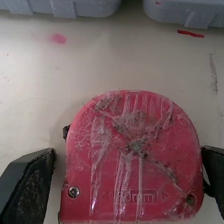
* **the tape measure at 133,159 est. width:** 5.4 cm
